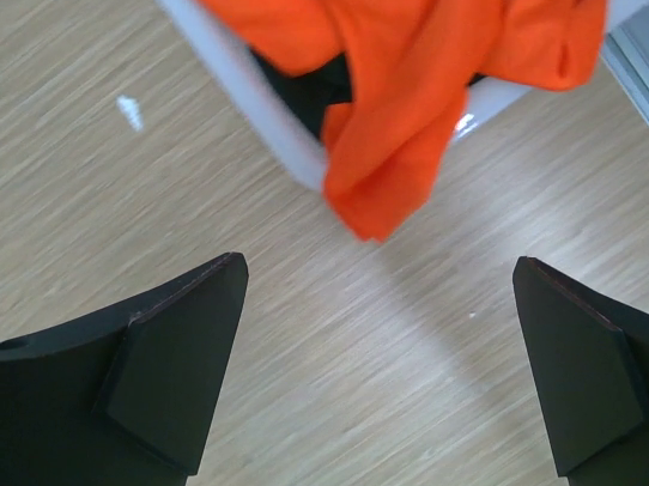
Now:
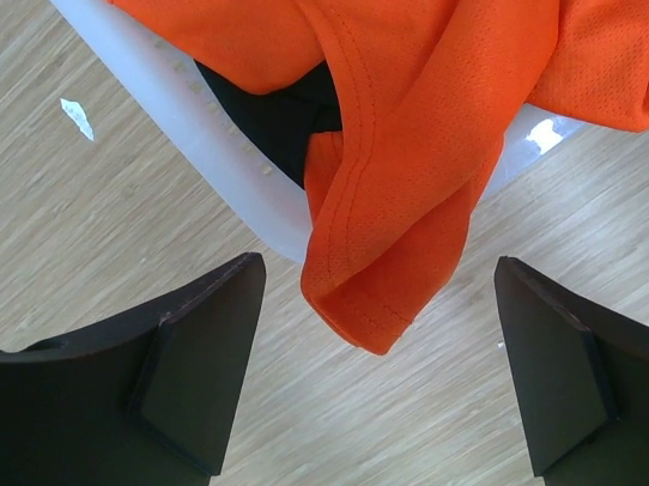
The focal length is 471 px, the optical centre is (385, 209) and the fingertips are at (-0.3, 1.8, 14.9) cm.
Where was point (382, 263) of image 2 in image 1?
[380, 173]
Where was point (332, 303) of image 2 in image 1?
[344, 201]
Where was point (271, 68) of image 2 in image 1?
[305, 56]
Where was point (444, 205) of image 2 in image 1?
[426, 129]
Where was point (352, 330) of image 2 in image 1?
[359, 220]
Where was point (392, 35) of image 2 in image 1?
[391, 27]
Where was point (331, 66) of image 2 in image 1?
[349, 48]
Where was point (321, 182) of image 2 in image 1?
[338, 136]
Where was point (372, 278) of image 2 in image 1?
[373, 185]
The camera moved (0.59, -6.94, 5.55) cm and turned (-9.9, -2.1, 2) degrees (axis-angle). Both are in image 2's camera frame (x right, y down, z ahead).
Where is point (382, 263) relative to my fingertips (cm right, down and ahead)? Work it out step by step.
Same point in image 1: (380, 173)
Lens distortion: small
Without the rotation = (380, 173) rotated by (9.9, 2.1, -2) degrees = (395, 89)
Disparity in y = 89 - 263 = -174 px
Pixels from centre = 89 - 209 = -120 px
Depth = (focal length * move down - pixels from centre * move ahead) / disparity = (471 * (-6.94) - (-120) * 5.55) / (-174) = (-3268.74 - (-666)) / (-174) = -2602.74 / (-174) = 15.0 cm
Right of the camera = (x - centre x) * depth / focal length = (382 - 385) * 15.0 / 471 = -0.1 cm
Down from the camera = (y - centre y) * depth / focal length = (263 - 209) * 15.0 / 471 = 1.7 cm
Offset = (right, down, depth) - fingertips = (-0.1, 1.7, 15.0) - (-0.3, 1.8, 14.9) = (0.2, -0.1, 0.1) cm
Between the fingers? yes
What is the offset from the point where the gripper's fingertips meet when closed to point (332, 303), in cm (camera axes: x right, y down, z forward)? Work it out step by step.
Same point in image 1: (344, 201)
Lens distortion: small
Without the rotation = (344, 201) rotated by (9.9, 2.1, -2) degrees = (359, 120)
Disparity in y = 120 - 303 = -183 px
Pixels from centre = 120 - 209 = -89 px
Depth = (focal length * move down - pixels from centre * move ahead) / disparity = (471 * (-6.94) - (-89) * 5.55) / (-183) = (-3268.74 - (-493.95)) / (-183) = -2774.79 / (-183) = 15.2 cm
Right of the camera = (x - centre x) * depth / focal length = (332 - 385) * 15.2 / 471 = -1.7 cm
Down from the camera = (y - centre y) * depth / focal length = (303 - 209) * 15.2 / 471 = 3.0 cm
Offset = (right, down, depth) - fingertips = (-1.7, 3.0, 15.2) - (-0.3, 1.8, 14.9) = (-1.4, 1.2, 0.3) cm
Between the fingers? maybe
